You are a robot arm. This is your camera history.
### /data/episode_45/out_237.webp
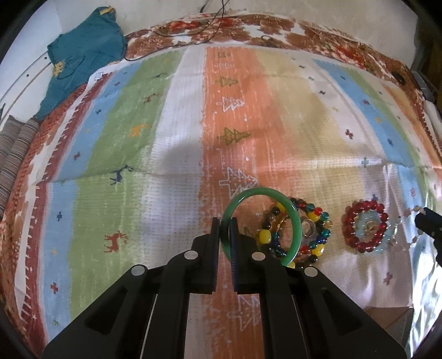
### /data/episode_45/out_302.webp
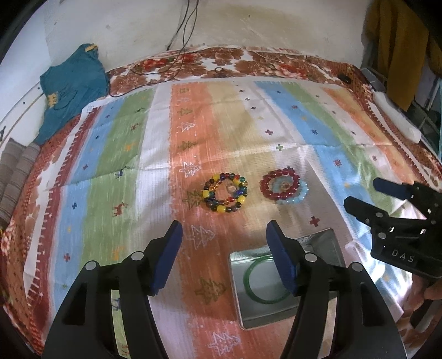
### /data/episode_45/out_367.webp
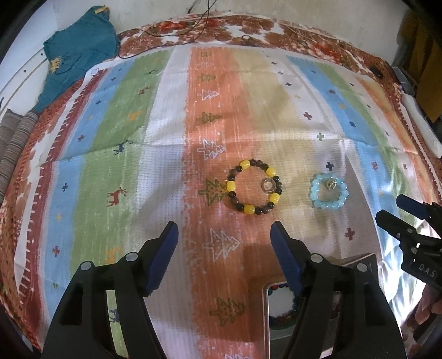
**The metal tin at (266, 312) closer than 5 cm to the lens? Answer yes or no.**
No.

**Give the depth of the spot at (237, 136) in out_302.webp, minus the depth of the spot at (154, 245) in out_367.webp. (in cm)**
29 cm.

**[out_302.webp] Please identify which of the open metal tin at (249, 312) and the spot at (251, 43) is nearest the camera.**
The open metal tin at (249, 312).

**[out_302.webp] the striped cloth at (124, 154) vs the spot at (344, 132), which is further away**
The spot at (344, 132).

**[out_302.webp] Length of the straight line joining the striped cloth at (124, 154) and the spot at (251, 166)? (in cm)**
28 cm.

